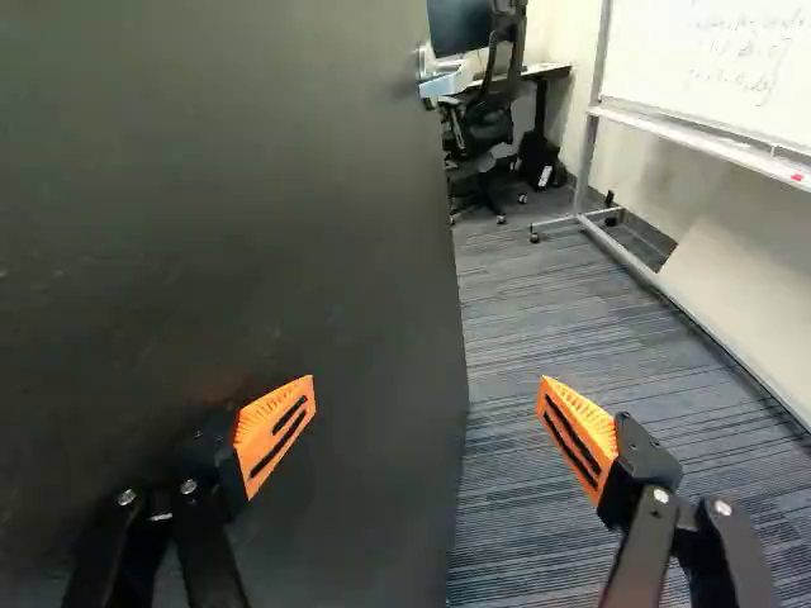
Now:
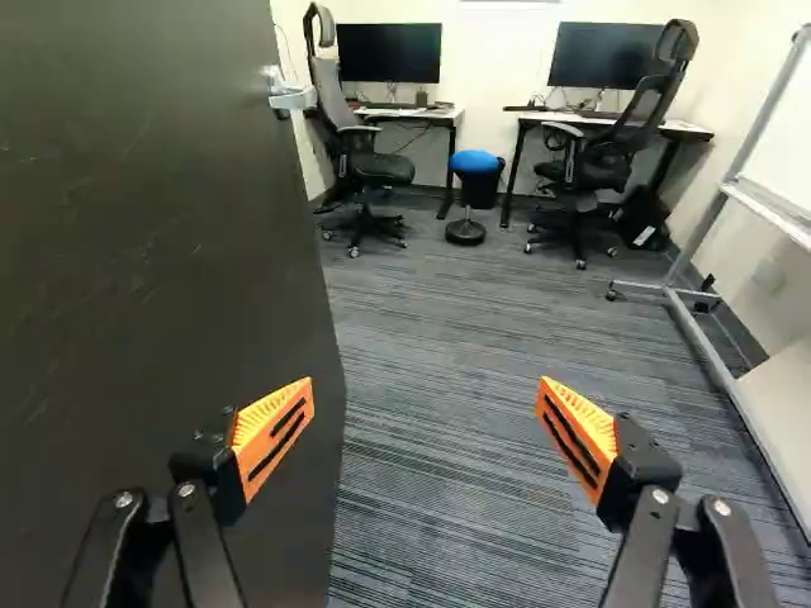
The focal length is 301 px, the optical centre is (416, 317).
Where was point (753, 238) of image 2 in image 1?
[630, 147]
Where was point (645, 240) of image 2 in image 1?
[547, 179]
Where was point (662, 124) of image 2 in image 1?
[524, 71]
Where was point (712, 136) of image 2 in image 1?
[570, 67]
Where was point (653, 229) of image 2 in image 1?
[550, 168]
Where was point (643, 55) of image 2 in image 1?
[487, 11]
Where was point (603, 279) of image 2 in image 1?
[523, 226]
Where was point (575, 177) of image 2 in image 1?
[467, 143]
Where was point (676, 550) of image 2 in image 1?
on the gripper
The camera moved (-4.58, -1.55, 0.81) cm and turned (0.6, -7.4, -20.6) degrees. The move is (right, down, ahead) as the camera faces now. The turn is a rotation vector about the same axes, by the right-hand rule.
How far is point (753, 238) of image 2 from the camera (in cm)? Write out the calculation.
Same point in image 1: (630, 147)
Lens distortion: too large to triangulate
Depth by eye ≈ 144.2 cm
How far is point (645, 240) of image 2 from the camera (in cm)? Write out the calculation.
Same point in image 1: (547, 179)
Lens distortion: small
Corrected for the turn = (547, 179) rotated by (-0.6, 7.4, 20.6) degrees = (639, 238)
Parallax in x = 639 - 645 = -6 px, too small to triangulate
Depth by eye ≈ 216.0 cm
